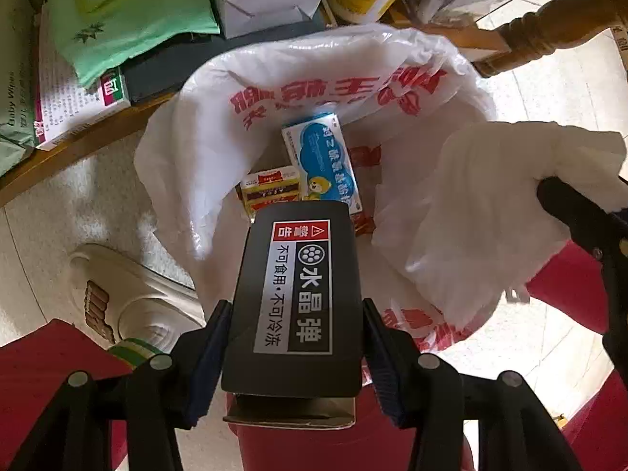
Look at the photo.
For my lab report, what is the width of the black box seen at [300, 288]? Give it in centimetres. About 4.9 cm.
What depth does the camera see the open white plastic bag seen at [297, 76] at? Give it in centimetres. Estimated at 17.9 cm.
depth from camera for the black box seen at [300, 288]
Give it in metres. 0.114 m, roughly.
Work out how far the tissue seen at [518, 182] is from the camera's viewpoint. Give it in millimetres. The tissue seen at [518, 182] sits about 90 mm away.
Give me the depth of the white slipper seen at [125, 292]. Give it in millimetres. Its depth is about 298 mm.
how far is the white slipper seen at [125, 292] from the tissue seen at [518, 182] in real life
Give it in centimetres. I'd say 36.5 cm.
